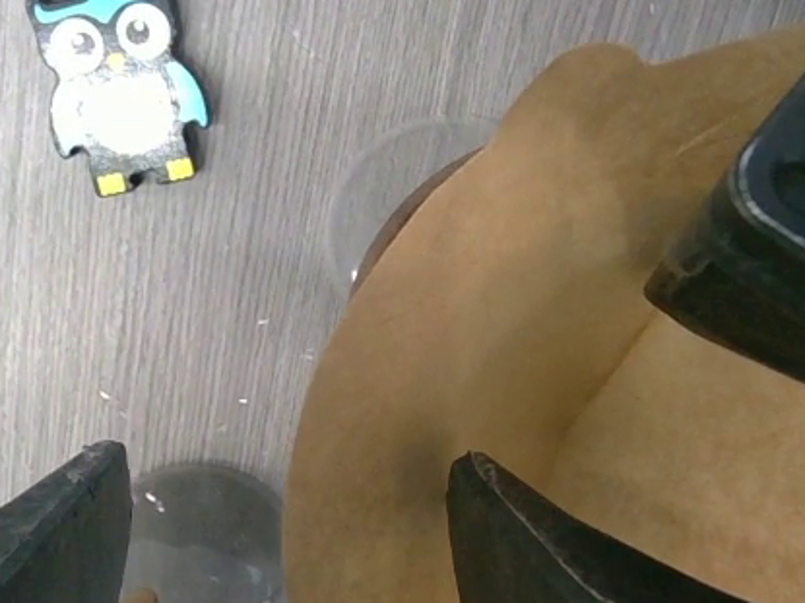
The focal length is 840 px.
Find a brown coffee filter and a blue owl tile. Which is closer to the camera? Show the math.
Brown coffee filter: at (505, 353), depth ≈ 13.7 cm
Blue owl tile: at (128, 99), depth ≈ 28.7 cm
Comparison: 13.7 < 28.7
Closer to the camera: brown coffee filter
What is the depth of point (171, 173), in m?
0.30
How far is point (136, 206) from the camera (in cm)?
31.7
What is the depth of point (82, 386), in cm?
34.1
